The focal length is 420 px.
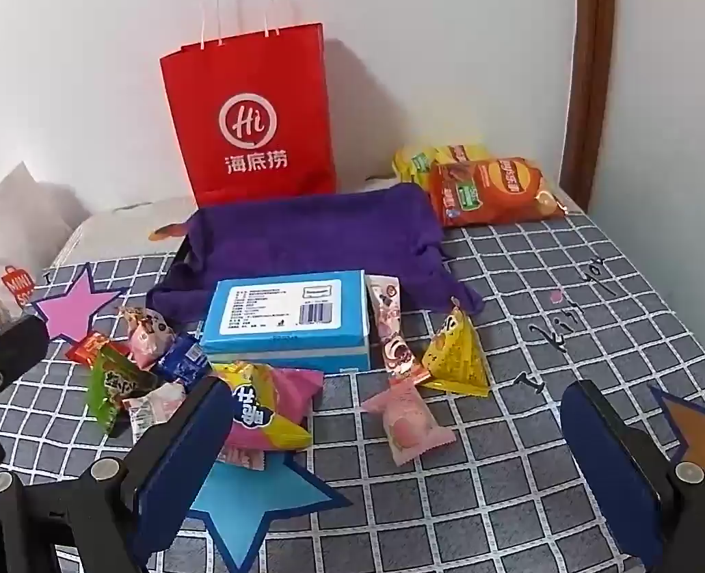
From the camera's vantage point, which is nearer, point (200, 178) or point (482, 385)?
point (482, 385)

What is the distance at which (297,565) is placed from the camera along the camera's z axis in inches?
10.13

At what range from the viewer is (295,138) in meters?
0.570

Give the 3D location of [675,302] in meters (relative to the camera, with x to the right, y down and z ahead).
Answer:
(0.510, 0.033, 0.527)

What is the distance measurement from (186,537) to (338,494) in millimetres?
130

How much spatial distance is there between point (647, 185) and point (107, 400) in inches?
31.45

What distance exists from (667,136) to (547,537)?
58.4cm

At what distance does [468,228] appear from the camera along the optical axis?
1.837 feet

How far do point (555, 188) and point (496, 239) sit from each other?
0.214 metres

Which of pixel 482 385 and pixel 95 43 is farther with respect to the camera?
pixel 95 43

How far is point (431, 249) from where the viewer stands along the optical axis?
48.3 centimetres

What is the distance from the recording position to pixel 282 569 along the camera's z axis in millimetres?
255

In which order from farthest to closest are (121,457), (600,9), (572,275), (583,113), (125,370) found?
(583,113) → (600,9) → (572,275) → (125,370) → (121,457)

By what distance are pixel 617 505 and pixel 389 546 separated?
246mm

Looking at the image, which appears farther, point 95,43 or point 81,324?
point 95,43

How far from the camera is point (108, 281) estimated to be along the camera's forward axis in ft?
1.783

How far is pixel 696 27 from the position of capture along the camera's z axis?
13.61 inches

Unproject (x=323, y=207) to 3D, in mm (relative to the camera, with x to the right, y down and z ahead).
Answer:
(-42, -113, 599)

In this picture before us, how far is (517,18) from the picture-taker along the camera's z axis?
0.573 meters

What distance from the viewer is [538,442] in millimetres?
309

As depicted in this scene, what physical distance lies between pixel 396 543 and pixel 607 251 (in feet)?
1.506

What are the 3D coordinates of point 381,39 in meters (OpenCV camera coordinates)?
(0.038, -0.395, 0.592)

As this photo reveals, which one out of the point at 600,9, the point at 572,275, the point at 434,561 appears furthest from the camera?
the point at 600,9
